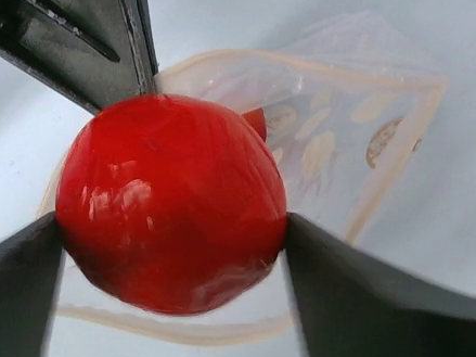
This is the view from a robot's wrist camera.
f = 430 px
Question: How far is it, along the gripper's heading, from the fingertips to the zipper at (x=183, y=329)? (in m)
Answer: Roughly 0.050 m.

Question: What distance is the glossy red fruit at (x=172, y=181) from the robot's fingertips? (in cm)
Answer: I'd put it at 3.9 cm.

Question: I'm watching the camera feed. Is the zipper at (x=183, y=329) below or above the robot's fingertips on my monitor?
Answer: The zipper at (x=183, y=329) appears below the robot's fingertips in the picture.

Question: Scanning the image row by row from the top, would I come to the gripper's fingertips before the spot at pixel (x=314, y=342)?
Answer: Yes.

